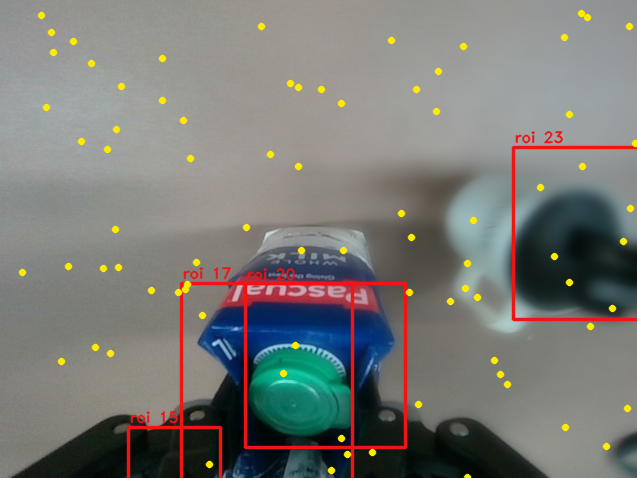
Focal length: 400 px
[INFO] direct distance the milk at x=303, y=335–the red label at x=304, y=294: 2.1 cm
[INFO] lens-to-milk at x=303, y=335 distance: 13.1 cm
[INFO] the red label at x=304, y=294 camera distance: 14.9 cm
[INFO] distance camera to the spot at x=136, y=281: 35.5 cm
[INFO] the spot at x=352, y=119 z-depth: 33.1 cm
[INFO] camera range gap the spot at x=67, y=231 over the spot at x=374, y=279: 16.7 cm
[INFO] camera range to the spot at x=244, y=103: 32.5 cm
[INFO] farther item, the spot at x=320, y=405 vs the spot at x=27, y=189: The spot at x=27, y=189
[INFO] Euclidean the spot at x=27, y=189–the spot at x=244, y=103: 19.1 cm
